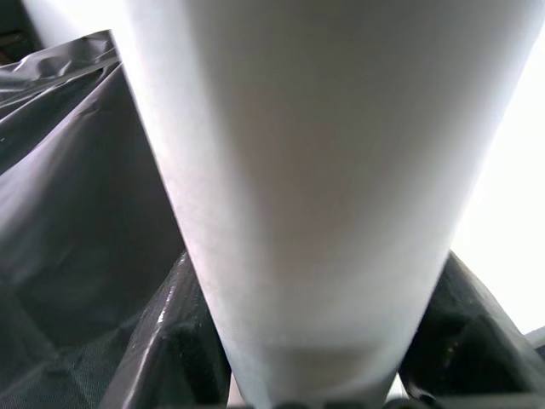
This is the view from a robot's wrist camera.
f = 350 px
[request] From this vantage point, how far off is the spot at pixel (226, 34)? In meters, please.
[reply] 0.038 meters or so.
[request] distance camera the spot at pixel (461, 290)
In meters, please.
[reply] Estimated at 0.061 meters.
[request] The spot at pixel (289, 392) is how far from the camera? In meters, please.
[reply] Depth: 0.061 meters.
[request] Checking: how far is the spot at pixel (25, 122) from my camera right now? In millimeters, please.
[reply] 239 millimeters or so.
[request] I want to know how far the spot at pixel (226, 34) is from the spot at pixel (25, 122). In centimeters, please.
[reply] The distance is about 26.5 centimeters.
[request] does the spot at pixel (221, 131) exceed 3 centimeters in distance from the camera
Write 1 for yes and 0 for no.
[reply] 1
